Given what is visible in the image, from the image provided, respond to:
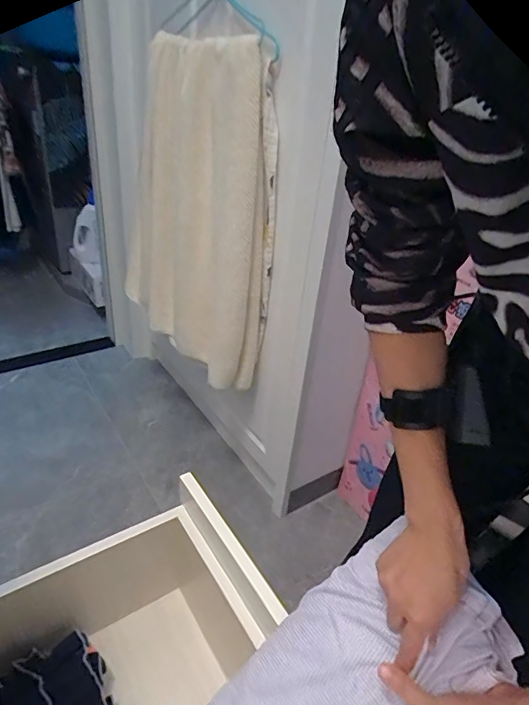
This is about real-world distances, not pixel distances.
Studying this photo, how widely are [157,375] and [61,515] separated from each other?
64.1 centimetres

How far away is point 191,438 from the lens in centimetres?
131.9

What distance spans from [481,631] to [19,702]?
0.603m

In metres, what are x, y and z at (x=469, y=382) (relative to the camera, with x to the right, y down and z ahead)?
(0.180, 0.026, 0.407)

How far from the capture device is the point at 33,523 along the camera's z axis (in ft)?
3.557

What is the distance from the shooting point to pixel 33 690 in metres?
0.636

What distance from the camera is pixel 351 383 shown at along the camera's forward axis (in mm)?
1068

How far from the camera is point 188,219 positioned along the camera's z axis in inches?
40.16

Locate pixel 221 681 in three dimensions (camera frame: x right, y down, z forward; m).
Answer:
(-0.074, 0.566, 0.798)

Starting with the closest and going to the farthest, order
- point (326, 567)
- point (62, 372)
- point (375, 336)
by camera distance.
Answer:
point (375, 336) → point (326, 567) → point (62, 372)

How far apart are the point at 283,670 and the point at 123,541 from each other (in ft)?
1.133

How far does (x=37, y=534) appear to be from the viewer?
1.052 meters

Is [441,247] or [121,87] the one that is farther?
[121,87]

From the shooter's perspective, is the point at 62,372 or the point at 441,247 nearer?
the point at 441,247

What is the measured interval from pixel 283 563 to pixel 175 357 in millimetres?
592

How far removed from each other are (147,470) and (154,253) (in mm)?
560

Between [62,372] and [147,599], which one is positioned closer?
[147,599]

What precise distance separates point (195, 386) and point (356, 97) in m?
1.068

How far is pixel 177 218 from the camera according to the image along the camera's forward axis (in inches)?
40.27

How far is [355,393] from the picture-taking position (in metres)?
1.099

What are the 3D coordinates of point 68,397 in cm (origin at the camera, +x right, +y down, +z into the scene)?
(-61.1, 14.1, 144.6)

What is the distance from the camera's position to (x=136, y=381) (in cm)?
157.6

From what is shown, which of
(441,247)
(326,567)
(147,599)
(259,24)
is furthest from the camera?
(326,567)
